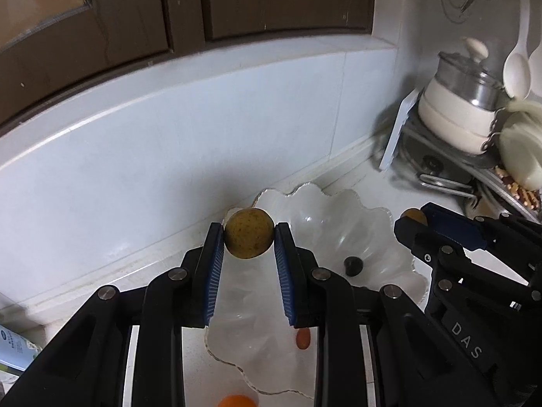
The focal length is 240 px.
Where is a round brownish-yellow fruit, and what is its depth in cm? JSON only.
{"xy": [248, 231], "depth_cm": 11.5}
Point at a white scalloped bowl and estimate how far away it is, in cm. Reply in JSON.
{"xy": [250, 335], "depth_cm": 23.3}
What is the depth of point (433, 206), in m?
0.127
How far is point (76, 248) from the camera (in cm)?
21.6
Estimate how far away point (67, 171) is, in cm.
17.1
